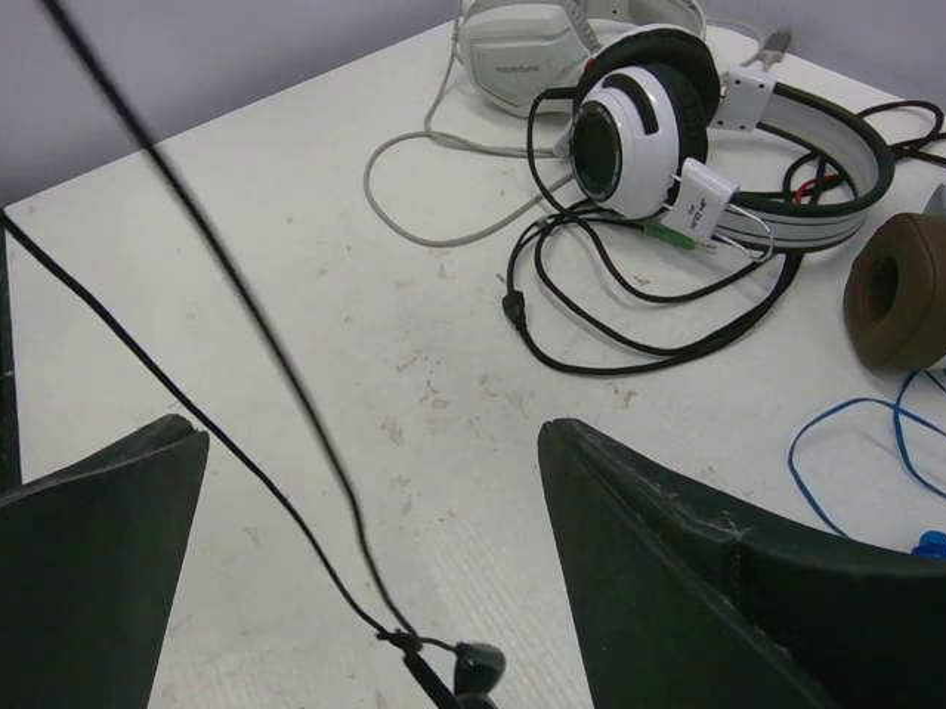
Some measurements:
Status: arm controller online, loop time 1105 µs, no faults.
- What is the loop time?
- The loop time is 1105 µs.
- would 50 cm of forward travel leave the gripper short of the black-and-white headset seen at [662, 126]
True or false?
- false
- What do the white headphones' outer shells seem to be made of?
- They seem to be made of plastic.
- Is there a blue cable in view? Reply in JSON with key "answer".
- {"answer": "yes"}
- Distance the end effector must still advance to come level with the brown headset seen at [920, 288]? (in cm)
- 13.9 cm
- Is the brown headset seen at [920, 288] rightward of where the gripper currently is? True or false?
- true
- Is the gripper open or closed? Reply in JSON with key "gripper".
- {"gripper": "open"}
